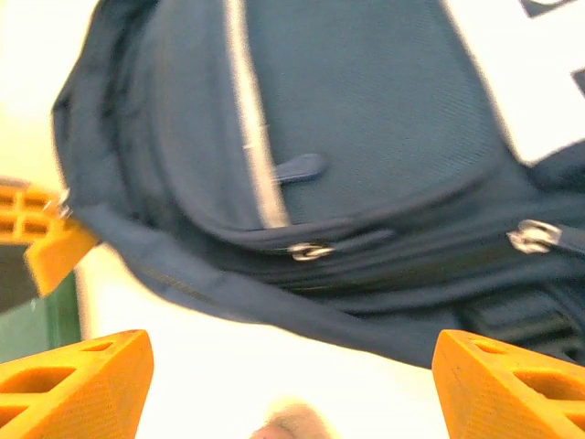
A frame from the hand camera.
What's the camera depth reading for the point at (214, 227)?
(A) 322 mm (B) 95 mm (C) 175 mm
C
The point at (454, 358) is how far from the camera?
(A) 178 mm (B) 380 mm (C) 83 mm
C
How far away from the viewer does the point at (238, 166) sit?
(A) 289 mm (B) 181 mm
B
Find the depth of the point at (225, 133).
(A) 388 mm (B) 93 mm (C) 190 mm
C
